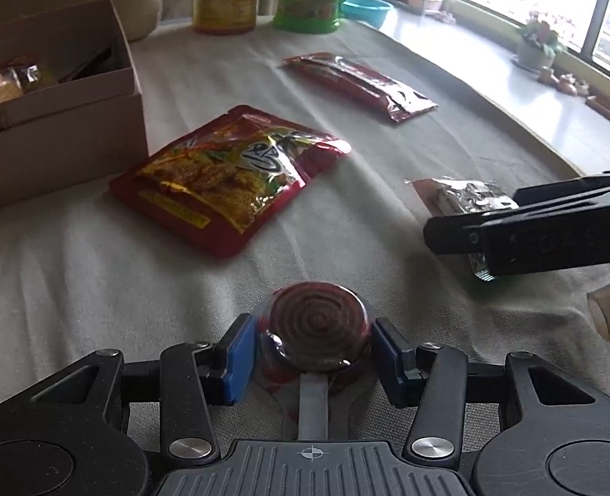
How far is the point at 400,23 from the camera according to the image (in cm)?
250.4

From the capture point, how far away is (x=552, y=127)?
1628 millimetres

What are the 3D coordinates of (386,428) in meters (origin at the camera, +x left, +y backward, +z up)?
(-0.030, -0.142, -0.068)

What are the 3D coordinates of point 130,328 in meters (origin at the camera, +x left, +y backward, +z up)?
(0.075, -0.163, -0.035)

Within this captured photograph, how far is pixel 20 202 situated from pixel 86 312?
10.5 cm

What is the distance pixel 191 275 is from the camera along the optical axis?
188 mm

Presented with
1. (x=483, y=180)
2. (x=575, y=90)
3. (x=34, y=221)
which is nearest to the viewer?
(x=34, y=221)

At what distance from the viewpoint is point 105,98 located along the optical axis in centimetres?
20.0

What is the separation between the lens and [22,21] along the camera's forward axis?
26.9 centimetres

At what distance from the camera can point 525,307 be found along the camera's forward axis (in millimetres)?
191

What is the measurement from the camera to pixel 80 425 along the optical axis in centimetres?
6.2

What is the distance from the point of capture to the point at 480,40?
8.082 feet

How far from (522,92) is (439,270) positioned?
2190mm

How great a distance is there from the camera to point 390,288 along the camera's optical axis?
19.4 centimetres

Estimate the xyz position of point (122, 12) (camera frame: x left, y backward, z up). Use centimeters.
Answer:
(19.9, -35.9, 25.2)

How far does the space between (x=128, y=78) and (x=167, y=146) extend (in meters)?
0.056

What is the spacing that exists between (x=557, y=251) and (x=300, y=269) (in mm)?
116

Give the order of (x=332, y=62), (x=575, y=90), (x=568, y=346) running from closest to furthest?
(x=568, y=346) → (x=332, y=62) → (x=575, y=90)

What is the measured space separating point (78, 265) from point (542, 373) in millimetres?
197

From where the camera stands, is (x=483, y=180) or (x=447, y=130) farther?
(x=447, y=130)

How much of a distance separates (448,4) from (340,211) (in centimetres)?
334.4

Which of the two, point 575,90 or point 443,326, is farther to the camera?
point 575,90
